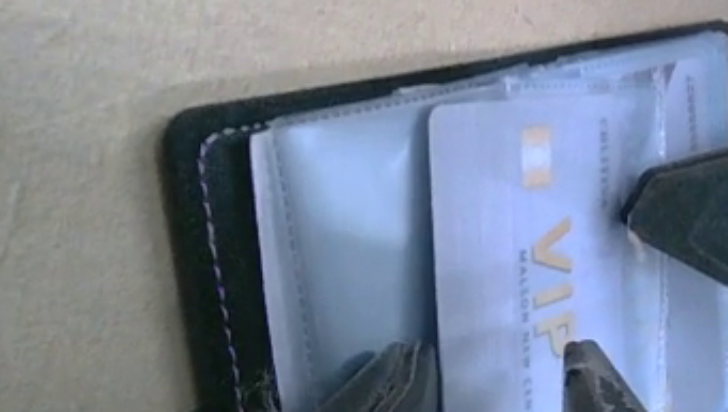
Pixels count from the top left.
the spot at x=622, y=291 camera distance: 7.3 in
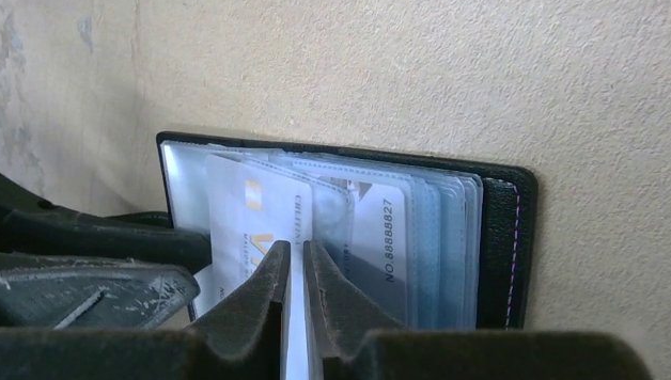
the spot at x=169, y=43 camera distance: 7.4 in
